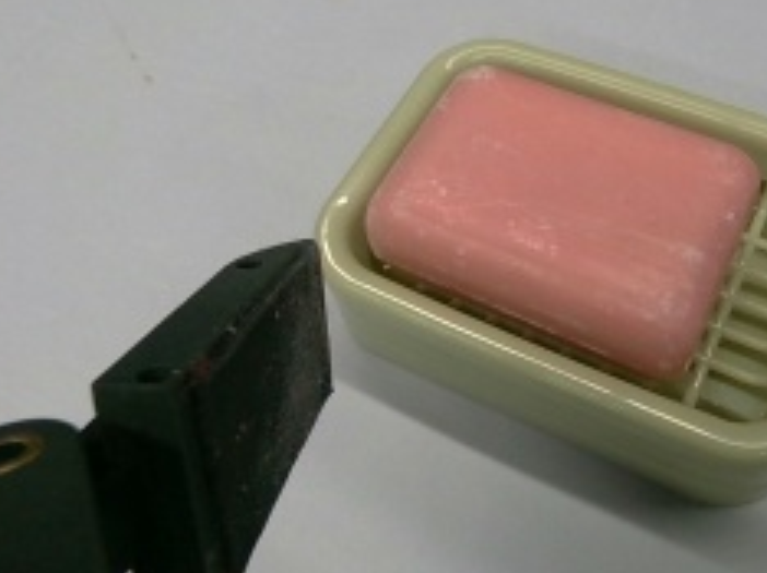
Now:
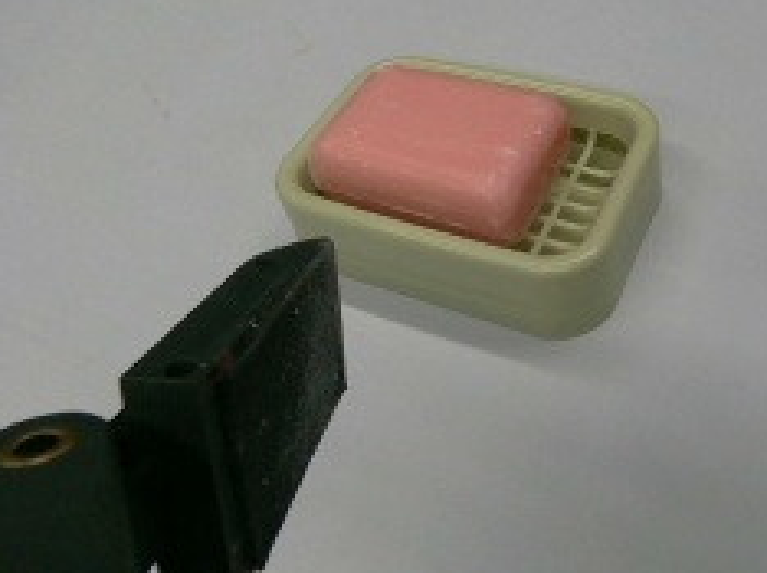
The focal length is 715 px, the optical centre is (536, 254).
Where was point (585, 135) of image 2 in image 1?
[761, 190]
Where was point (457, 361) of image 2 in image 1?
[576, 530]
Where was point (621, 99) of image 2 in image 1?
out of view
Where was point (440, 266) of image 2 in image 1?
[566, 409]
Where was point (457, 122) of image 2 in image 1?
[602, 188]
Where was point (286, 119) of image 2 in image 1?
[315, 100]
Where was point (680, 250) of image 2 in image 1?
out of view
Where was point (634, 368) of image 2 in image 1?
out of view
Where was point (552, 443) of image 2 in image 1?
out of view
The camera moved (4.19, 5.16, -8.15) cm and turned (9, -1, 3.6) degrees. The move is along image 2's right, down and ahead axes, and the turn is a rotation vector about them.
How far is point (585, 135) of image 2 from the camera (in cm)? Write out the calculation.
Match in image 1: (761, 190)
Lens distortion: small
Without the rotation = (761, 190) rotated by (-9, 1, -3.6) degrees = (773, 288)
Disparity in x = 773 − 585 = 188 px
Pixels from centre = 773 − 536 = 237 px
Depth = (focal length × move right − pixels from centre × move ahead) ÷ disparity = (715 × 4.19 − 237 × (-8.15)) ÷ 188 = (2995.85 − (-1931.55)) ÷ 188 = 4927.4 ÷ 188 = 26.2 cm
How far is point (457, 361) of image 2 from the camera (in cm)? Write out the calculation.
Match in image 1: (576, 530)
Lens distortion: small
Without the rotation = (576, 530) rotated by (-9, 1, -3.6) degrees = (615, 665)
Disparity in y = 665 − 361 = 304 px
Pixels from centre = 665 − 254 = 411 px
Depth = (focal length × move down − pixels from centre × move ahead) ÷ disparity = (715 × 5.16 − 411 × (-8.15)) ÷ 304 = (3689.4 − (-3349.65)) ÷ 304 = 7039.05 ÷ 304 = 23.2 cm
